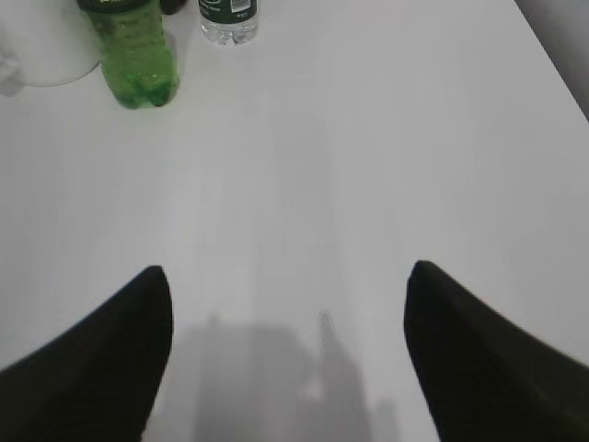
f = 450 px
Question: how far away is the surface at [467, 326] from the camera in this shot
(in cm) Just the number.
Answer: 8.6

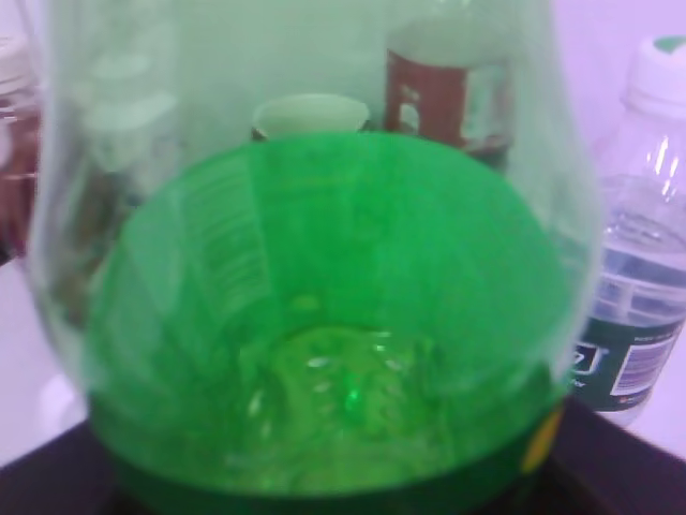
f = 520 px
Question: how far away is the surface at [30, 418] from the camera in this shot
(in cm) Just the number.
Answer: 25.2

